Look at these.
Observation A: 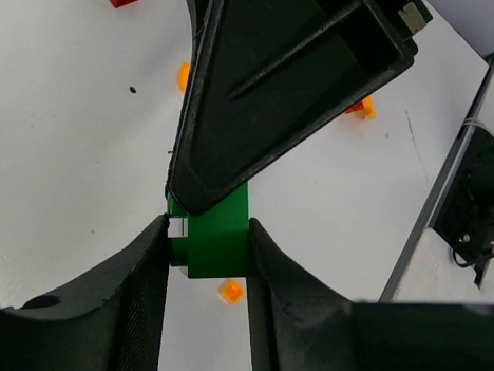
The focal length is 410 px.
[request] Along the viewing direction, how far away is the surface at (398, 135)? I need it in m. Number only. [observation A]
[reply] 0.549
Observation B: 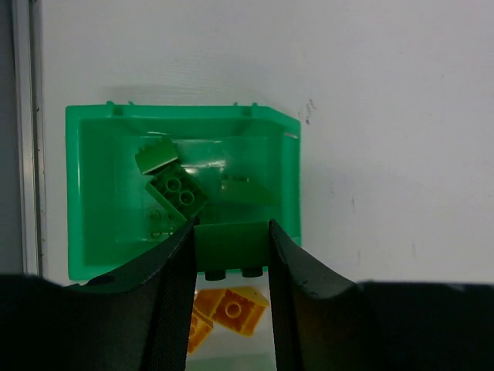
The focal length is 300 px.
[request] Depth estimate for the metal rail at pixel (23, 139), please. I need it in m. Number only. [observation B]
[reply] 0.280
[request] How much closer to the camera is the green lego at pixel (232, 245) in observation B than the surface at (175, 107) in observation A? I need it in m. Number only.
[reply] 0.296
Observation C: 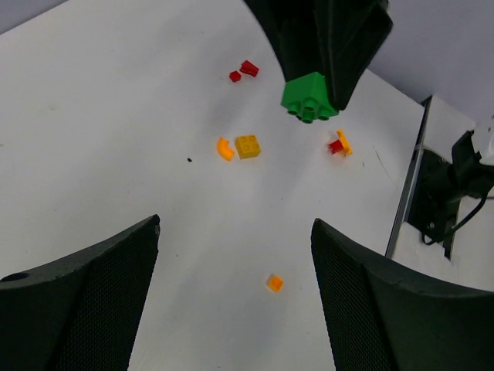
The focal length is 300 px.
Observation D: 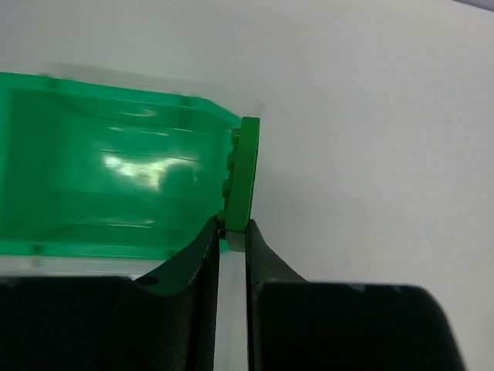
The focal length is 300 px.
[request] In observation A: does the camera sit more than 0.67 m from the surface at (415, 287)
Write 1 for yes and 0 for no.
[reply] 0
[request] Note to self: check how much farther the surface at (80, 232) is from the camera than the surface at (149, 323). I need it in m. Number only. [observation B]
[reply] 0.134
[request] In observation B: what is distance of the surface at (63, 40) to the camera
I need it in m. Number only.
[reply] 0.272
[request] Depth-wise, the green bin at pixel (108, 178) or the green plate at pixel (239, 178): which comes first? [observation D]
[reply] green plate
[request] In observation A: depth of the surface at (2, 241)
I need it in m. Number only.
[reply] 0.324
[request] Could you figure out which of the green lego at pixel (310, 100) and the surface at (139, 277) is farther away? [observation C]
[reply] green lego at pixel (310, 100)
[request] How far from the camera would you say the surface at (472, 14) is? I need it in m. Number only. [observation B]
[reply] 0.323
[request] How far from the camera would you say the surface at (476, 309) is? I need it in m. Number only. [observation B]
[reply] 0.032
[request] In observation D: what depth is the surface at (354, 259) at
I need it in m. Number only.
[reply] 0.342
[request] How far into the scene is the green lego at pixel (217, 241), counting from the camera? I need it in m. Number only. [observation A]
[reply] 0.131
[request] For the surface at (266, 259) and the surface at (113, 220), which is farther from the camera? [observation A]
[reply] surface at (113, 220)
